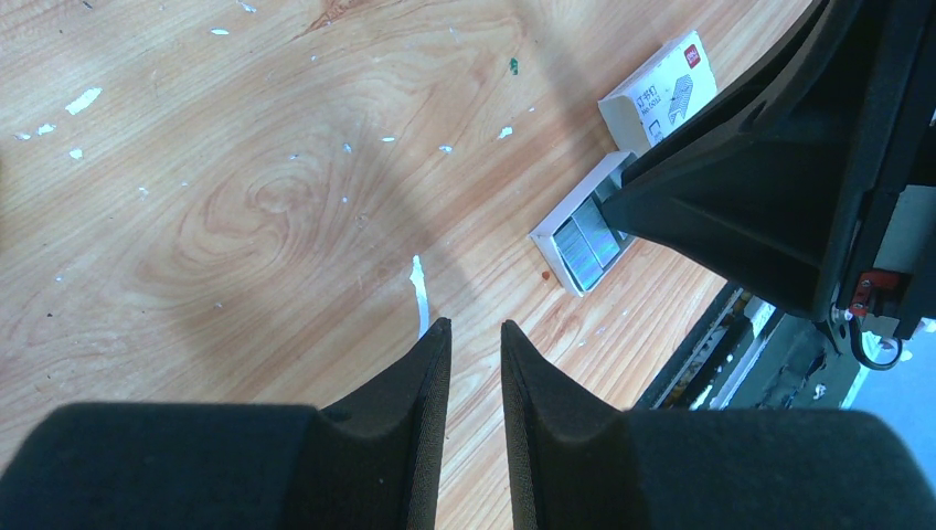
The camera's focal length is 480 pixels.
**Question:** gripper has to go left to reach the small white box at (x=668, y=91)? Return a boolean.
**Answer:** False

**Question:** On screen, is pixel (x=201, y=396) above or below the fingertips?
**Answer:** Below

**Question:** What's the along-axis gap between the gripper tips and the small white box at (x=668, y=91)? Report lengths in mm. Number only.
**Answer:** 105

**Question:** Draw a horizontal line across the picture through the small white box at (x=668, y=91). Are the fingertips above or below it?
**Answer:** Below

